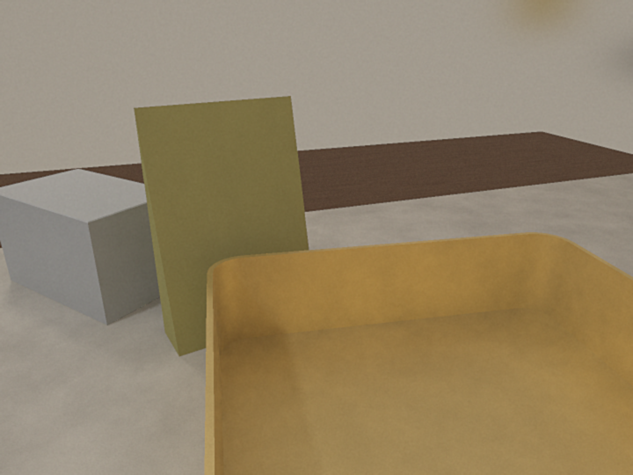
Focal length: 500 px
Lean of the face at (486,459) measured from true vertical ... 90°
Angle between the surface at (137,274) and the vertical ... 0°
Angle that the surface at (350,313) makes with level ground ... 90°
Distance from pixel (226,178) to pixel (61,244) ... 162 mm
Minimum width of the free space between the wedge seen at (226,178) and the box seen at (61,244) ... 50 mm
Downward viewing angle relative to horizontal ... 23°
